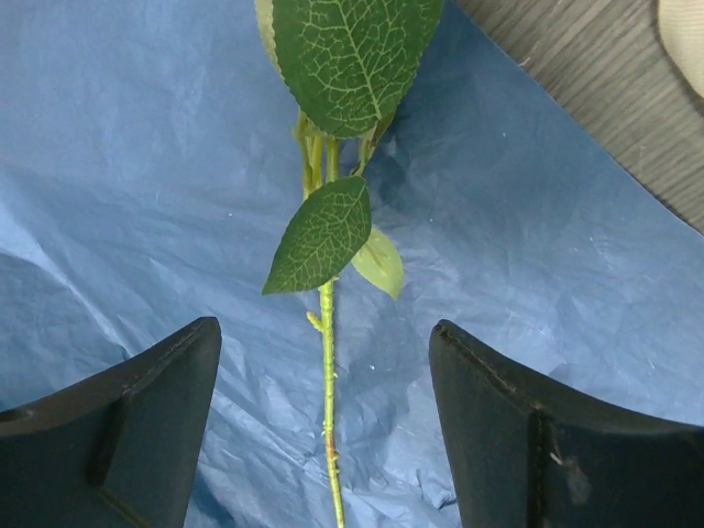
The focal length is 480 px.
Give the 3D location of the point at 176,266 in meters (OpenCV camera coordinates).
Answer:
(-0.092, 0.001, 0.246)

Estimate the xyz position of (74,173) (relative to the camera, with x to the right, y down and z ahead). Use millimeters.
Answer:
(-139, -45, 230)

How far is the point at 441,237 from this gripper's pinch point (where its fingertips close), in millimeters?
58

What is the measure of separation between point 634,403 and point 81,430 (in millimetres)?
193

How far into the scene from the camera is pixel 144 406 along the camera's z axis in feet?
0.287

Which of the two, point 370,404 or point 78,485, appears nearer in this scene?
point 78,485

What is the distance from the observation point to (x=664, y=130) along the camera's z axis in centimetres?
13.3

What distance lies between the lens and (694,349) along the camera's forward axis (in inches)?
6.56

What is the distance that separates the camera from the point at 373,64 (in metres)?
0.116

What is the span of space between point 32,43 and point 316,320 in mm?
172

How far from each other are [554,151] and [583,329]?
7.3cm

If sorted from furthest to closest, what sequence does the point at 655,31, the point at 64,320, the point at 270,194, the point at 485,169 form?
the point at 64,320, the point at 270,194, the point at 485,169, the point at 655,31

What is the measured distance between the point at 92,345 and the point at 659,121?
329 millimetres

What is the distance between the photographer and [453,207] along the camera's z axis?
0.165 m

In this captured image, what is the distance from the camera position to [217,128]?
0.614 feet

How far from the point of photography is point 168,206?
0.220 metres

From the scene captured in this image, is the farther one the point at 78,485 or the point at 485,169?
the point at 485,169

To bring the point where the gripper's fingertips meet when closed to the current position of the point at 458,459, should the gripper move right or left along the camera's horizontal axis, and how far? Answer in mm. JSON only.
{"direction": "right", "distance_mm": 36}

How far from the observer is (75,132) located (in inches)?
8.47

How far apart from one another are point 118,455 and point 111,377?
0.021 metres

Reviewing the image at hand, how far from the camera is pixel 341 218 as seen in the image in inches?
5.39

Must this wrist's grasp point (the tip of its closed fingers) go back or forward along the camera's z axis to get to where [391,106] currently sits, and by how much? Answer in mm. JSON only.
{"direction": "back", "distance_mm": 22}

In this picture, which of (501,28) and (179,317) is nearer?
(501,28)

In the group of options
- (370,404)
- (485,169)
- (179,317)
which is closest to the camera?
(485,169)

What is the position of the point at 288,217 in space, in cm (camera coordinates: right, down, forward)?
(-2.7, -1.9, 19.8)

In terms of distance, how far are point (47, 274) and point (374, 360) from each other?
22.0 cm

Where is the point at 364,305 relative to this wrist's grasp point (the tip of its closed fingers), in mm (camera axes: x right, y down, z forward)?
(15, -2, 63)
